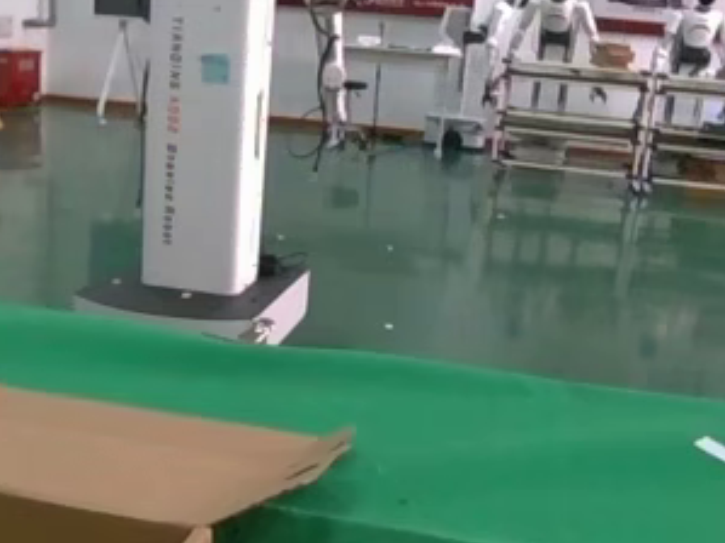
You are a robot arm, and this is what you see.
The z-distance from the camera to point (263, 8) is 2559mm.
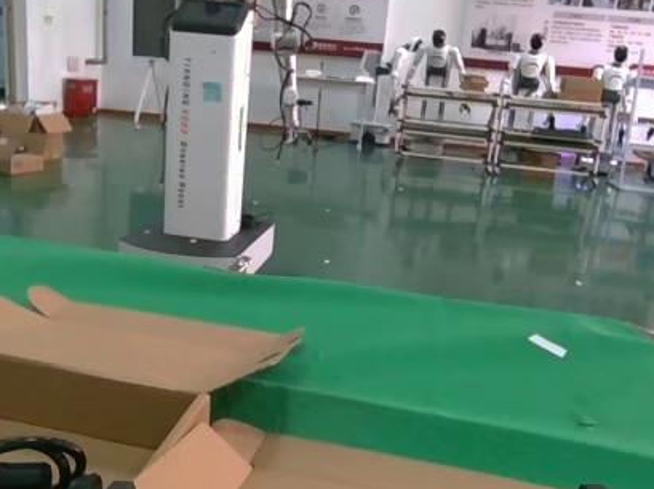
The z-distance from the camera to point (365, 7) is 6421mm.
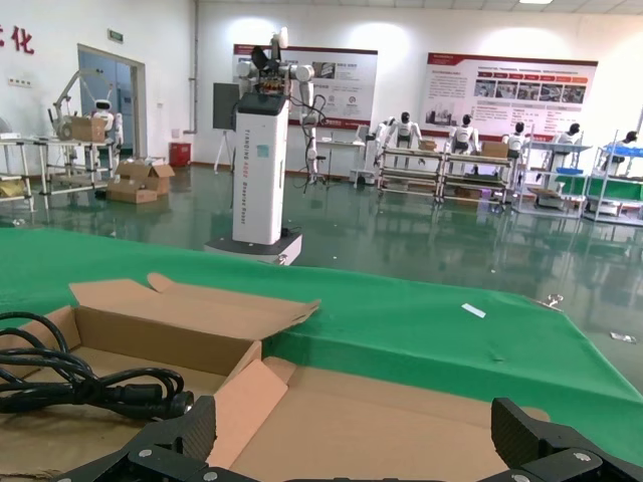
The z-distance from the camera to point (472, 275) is 3214mm.
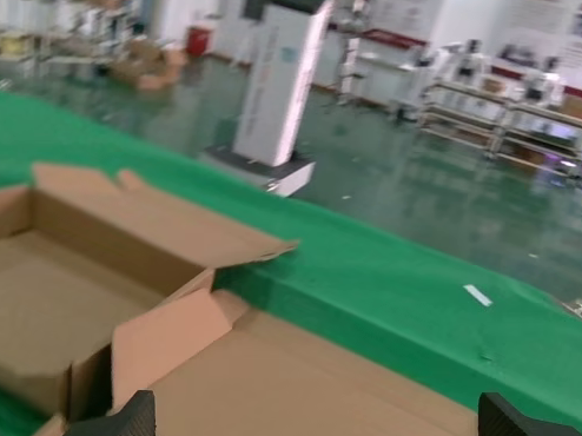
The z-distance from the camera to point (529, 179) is 5357mm.
